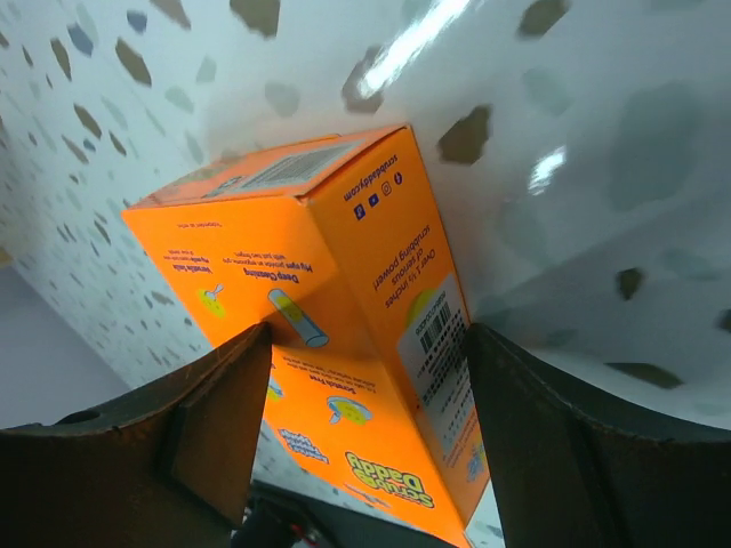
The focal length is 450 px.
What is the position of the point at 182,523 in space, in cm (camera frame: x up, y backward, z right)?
(-4.4, -8.0, -3.5)

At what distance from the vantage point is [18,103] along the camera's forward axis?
0.838ft

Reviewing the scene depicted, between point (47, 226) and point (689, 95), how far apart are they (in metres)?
0.456

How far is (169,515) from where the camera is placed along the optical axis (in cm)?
7.5

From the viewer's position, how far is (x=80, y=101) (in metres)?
0.212

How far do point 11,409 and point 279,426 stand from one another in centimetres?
63.0

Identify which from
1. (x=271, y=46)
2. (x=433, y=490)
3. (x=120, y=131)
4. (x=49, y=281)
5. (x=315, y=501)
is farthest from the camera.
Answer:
(x=49, y=281)

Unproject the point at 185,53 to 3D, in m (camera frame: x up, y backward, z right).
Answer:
(0.077, -0.150, -0.064)

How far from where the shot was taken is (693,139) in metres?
0.084

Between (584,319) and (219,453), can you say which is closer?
(219,453)

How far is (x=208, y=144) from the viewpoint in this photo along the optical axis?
0.571 ft

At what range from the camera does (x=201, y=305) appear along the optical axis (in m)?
0.164

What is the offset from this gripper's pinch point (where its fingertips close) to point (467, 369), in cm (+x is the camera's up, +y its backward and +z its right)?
(-1.2, 0.0, 3.2)

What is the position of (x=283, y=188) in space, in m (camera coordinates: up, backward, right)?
(0.021, -0.102, -0.021)

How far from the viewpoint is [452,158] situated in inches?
4.59

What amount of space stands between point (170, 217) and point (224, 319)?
0.042 m

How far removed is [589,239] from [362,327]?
0.059 meters

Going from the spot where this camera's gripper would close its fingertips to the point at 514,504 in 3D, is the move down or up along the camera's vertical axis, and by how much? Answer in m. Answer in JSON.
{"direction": "down", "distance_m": 0.033}

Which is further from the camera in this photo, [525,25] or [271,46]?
[271,46]

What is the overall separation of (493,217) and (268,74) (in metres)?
0.079

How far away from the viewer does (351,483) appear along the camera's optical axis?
0.639 ft

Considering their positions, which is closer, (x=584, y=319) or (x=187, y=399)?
(x=187, y=399)

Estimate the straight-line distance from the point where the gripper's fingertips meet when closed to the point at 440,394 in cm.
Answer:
3.0

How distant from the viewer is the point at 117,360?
594mm

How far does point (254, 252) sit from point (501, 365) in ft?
0.228

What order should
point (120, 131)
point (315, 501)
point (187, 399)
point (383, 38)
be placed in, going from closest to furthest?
point (187, 399)
point (383, 38)
point (120, 131)
point (315, 501)

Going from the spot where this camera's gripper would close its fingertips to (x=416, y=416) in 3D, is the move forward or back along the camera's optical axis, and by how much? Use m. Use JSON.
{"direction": "back", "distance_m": 0.021}
